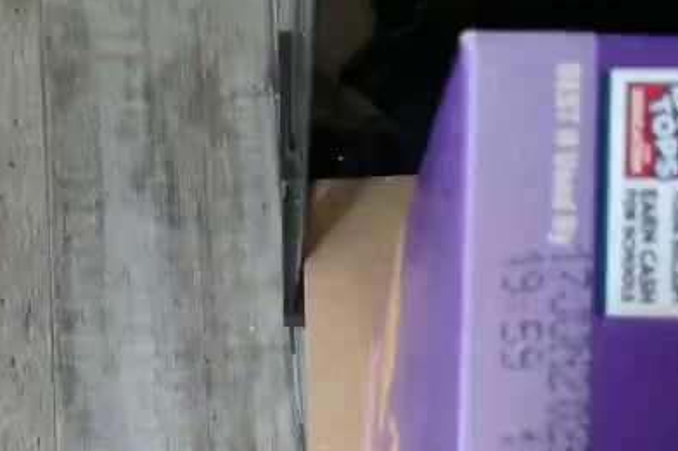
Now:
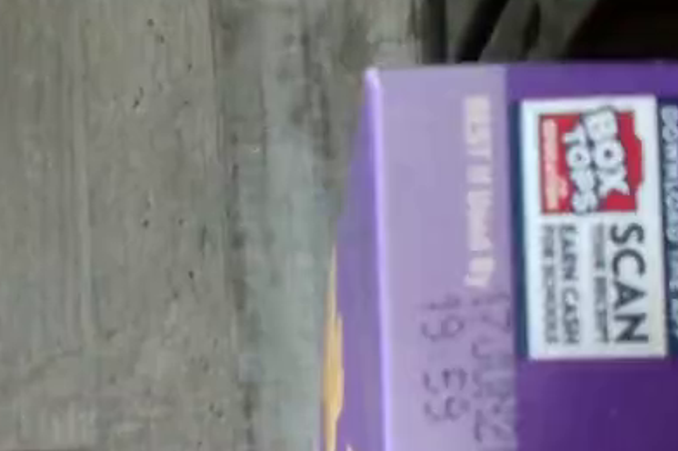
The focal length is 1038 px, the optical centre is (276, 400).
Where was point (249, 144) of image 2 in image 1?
[83, 211]
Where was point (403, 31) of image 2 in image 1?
[261, 84]
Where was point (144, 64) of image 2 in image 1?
out of view
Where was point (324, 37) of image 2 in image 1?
[170, 90]
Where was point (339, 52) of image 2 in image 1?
[188, 107]
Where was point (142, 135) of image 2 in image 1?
out of view
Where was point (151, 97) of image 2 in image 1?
out of view
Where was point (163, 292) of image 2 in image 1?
out of view
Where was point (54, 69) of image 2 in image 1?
out of view
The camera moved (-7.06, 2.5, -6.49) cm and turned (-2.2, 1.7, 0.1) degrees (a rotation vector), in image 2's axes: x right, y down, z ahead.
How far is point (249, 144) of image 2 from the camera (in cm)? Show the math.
Match in image 1: (83, 211)
Lens distortion: small
With the camera's turn undone = (83, 211) rotated by (2.2, -1.7, -0.1) degrees = (49, 169)
Shift in x = 49 - 249 = -200 px
Pixels from centre = 49 - 276 = -227 px
Depth = (focal length * move right - pixels from centre * move ahead) / shift = (1038 * (-7.06) - (-227) * (-6.49)) / (-200) = (-7328.28 - 1473.23) / (-200) = -8801.51 / (-200) = 44.0 cm
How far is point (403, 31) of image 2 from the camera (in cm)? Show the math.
Match in image 1: (261, 84)
Lens distortion: small
With the camera's turn undone = (261, 84) rotated by (2.2, -1.7, -0.1) degrees = (229, 40)
Shift in x = 229 - 403 = -174 px
Pixels from centre = 229 - 276 = -47 px
Depth = (focal length * move right - pixels from centre * move ahead) / shift = (1038 * (-7.06) - (-47) * (-6.49)) / (-174) = (-7328.28 - 305.03) / (-174) = -7633.31 / (-174) = 43.9 cm
